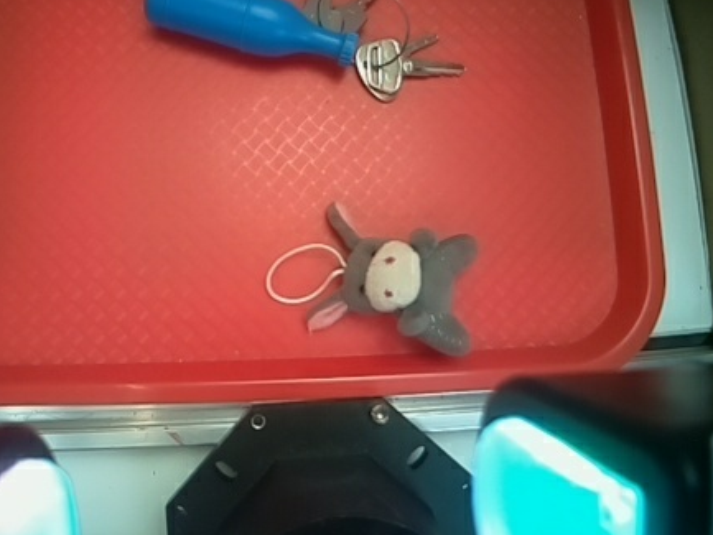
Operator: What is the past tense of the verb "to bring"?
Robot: Brought.
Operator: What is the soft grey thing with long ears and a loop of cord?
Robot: It is a small plush animal that looks like a donkey.
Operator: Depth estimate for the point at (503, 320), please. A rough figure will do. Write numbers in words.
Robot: thirty-three centimetres
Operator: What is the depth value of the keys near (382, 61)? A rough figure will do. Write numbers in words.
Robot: thirty-two centimetres
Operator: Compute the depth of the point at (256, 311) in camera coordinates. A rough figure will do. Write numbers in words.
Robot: thirty-one centimetres
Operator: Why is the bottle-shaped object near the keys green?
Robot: It isn't green; it's blue.
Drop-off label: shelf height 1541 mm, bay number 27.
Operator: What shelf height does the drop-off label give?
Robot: 1541 mm.
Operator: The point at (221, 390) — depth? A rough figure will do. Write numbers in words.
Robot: twenty-nine centimetres
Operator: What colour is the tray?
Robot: Red.
